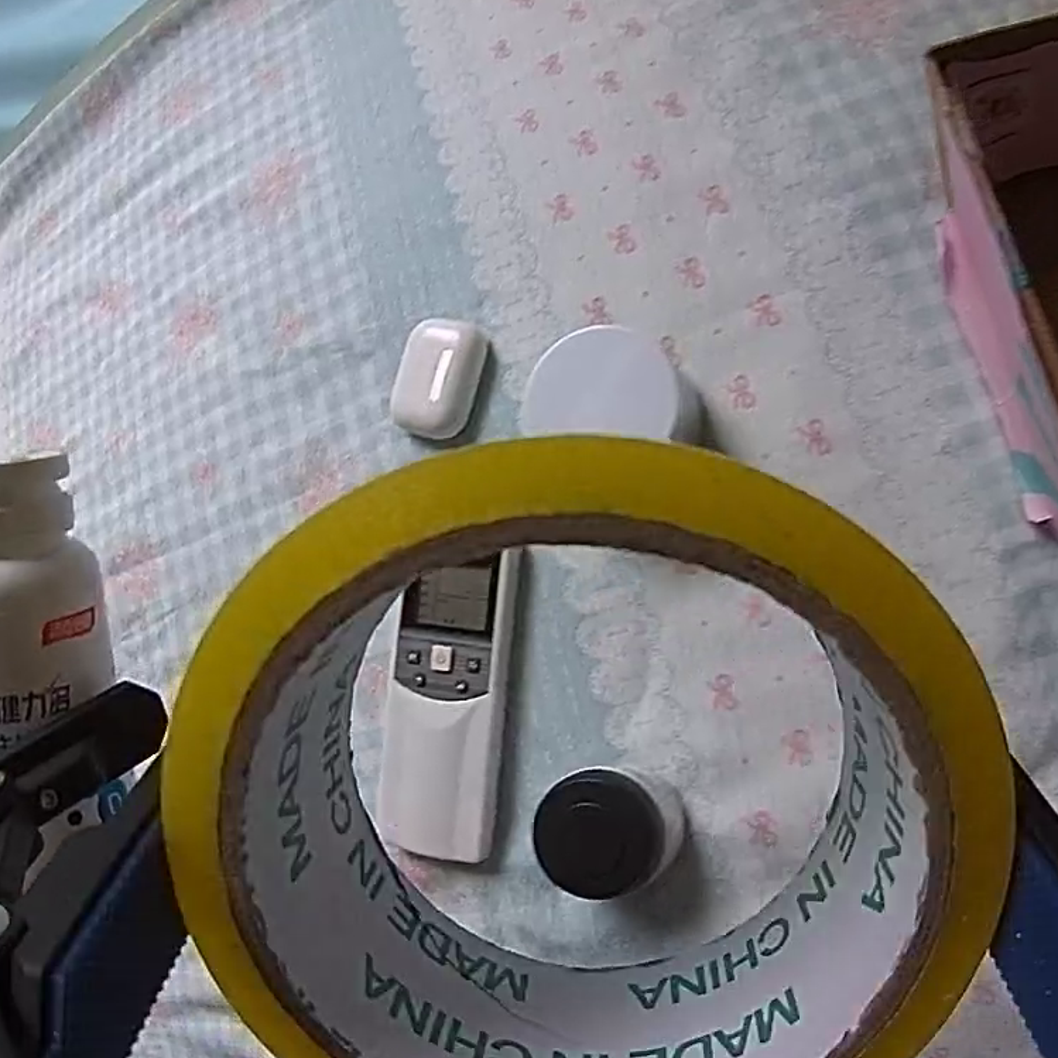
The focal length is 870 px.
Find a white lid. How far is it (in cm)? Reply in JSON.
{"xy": [598, 379], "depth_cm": 35.8}
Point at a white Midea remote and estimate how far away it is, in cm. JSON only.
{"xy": [434, 800], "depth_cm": 37.9}
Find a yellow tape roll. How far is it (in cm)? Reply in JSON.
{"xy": [716, 1054], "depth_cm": 10.2}
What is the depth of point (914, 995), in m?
0.09
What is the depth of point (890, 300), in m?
0.35
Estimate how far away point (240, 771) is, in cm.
9.0
